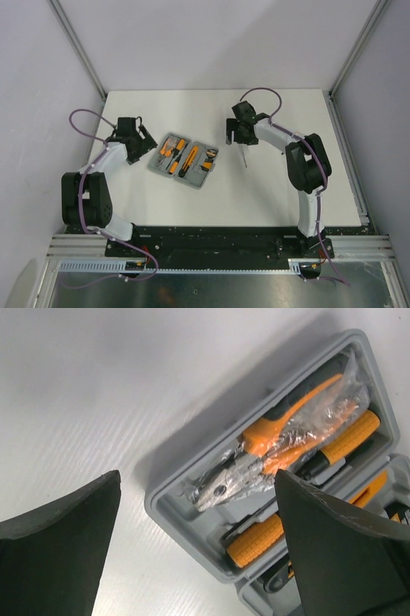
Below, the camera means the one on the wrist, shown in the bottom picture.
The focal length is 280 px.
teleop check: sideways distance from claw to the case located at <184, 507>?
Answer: left: 0.3 inches
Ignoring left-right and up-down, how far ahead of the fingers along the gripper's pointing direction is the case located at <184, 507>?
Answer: 0.8 inches
